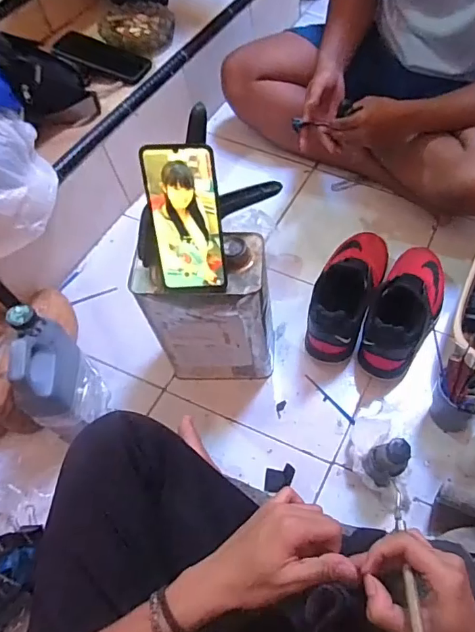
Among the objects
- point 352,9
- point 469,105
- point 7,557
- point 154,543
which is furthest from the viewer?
point 352,9

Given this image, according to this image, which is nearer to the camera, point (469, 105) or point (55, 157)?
point (469, 105)

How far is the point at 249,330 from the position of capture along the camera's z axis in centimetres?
66.4

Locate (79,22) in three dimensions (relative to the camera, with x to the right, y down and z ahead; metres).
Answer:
(-0.323, -0.632, 1.181)

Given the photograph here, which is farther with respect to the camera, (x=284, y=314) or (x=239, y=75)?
(x=239, y=75)

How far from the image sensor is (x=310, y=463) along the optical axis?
69.1 cm

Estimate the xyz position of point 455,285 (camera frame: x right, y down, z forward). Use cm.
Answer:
(40.9, -5.4, 82.7)

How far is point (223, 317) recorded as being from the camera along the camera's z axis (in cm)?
64.3

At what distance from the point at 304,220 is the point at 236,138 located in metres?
0.269

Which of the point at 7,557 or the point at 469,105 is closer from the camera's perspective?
the point at 7,557

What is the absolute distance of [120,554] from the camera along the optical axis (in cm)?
49.5

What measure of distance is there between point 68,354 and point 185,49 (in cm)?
69.9

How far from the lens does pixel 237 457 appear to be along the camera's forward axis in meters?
0.718

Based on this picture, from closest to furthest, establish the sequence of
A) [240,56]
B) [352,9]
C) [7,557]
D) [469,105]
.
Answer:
1. [7,557]
2. [469,105]
3. [352,9]
4. [240,56]

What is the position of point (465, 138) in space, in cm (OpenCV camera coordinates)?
(39.2, -30.0, 77.5)

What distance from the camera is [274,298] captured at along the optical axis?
865mm

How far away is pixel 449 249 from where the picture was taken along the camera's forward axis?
0.861 m

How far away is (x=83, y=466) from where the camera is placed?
1.793ft

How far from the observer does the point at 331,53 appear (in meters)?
0.882

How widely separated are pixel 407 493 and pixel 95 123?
83.0 centimetres

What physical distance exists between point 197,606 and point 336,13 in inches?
38.16

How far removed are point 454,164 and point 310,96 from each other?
0.275 meters

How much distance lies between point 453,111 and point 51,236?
0.735 metres
